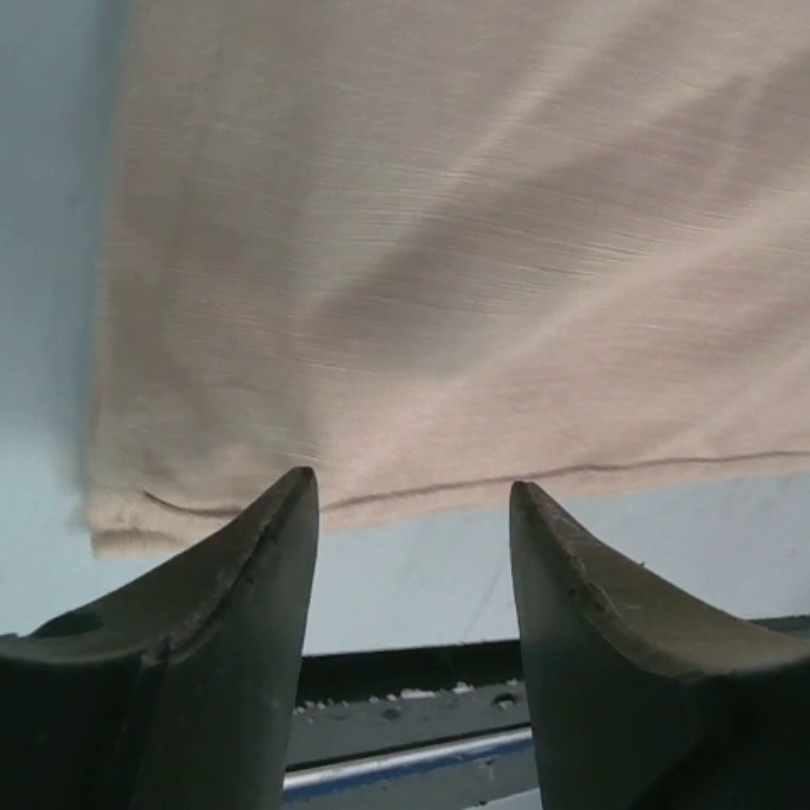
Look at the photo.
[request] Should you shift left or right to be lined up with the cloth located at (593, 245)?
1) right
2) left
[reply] 1) right
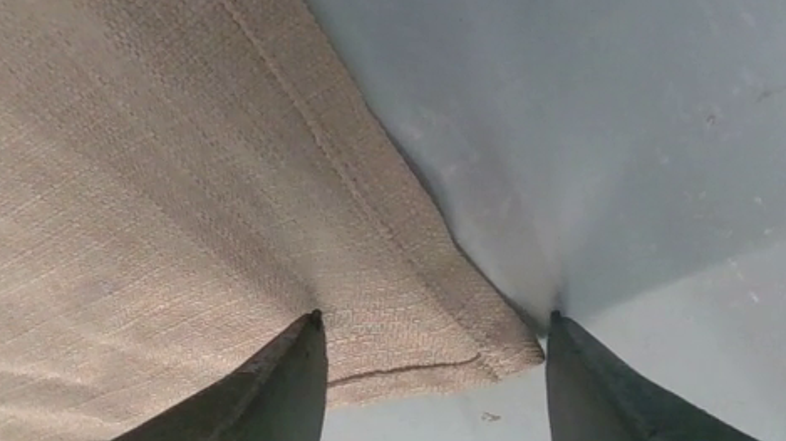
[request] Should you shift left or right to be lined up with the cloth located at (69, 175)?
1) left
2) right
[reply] 1) left
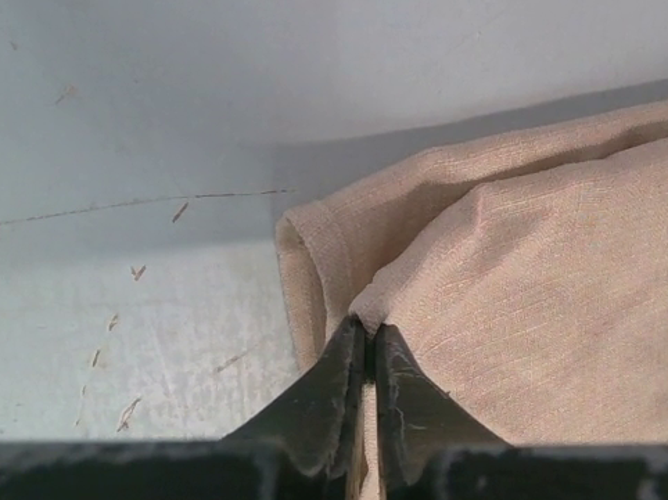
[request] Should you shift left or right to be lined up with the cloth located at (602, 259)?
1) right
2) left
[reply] 1) right
